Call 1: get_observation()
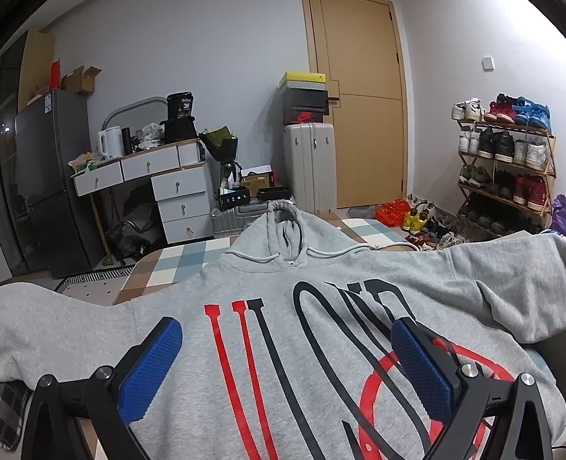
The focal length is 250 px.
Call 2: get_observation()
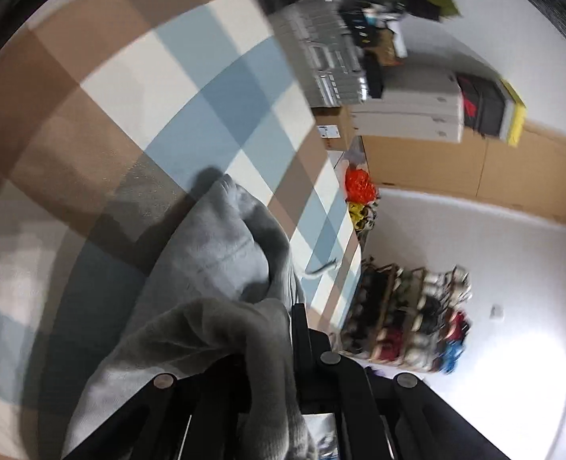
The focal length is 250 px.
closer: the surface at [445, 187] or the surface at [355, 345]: the surface at [355, 345]
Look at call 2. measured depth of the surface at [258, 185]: 0.211 meters
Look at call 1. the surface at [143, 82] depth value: 1.357 meters
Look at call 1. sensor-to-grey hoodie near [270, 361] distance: 0.223 meters
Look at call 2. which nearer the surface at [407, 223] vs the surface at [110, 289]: the surface at [110, 289]
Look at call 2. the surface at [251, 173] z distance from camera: 0.202 meters
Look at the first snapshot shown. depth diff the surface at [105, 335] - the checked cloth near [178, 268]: -0.191 meters
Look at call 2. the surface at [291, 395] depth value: 0.064 meters
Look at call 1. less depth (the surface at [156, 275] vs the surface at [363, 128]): the surface at [156, 275]
